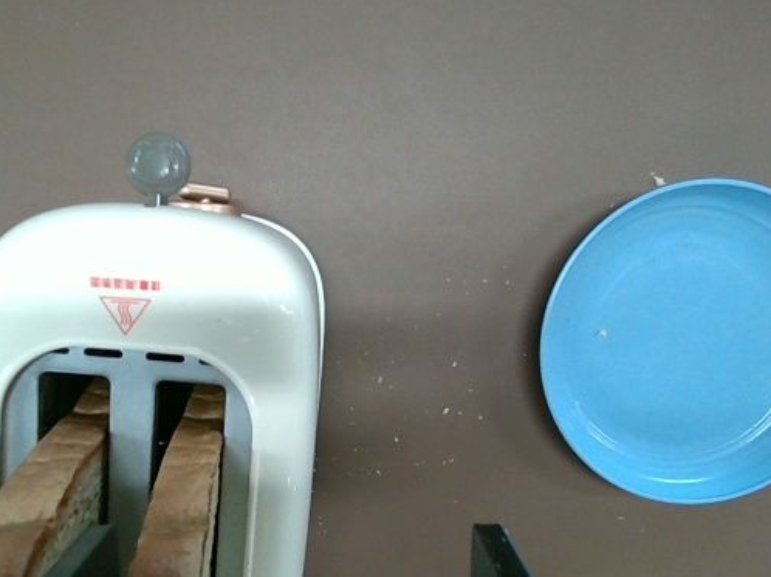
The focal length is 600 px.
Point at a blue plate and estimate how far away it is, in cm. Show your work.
Location: (681, 342)
Edges: (682, 183), (682, 501)
Apparent size = 501 - 183 = 318 px
Actual size: about 19.6 cm
Depth = focal length * actual size / apparent size = 600 * 19.6 / 318 = 37.0 cm
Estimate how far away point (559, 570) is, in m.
0.398
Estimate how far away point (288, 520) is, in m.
0.222
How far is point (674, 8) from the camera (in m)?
0.358
